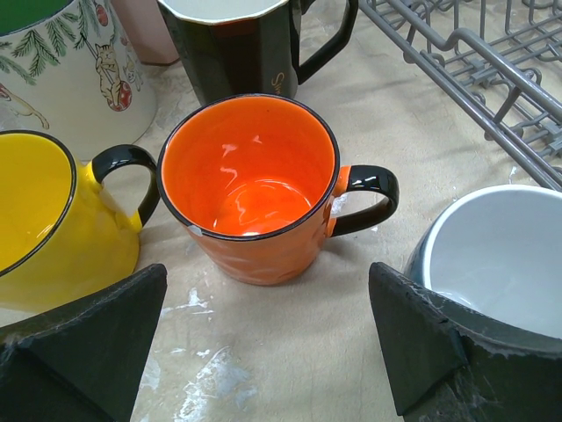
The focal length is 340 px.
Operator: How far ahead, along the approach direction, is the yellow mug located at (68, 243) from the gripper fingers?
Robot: approx. 2.0 centimeters
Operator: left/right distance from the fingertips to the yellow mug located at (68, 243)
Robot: left 9.7 centimeters
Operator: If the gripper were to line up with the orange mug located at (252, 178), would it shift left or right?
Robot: left
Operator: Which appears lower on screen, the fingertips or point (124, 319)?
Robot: point (124, 319)
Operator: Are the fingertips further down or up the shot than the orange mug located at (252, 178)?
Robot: down
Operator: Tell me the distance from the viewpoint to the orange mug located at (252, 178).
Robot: approx. 24.2 centimeters
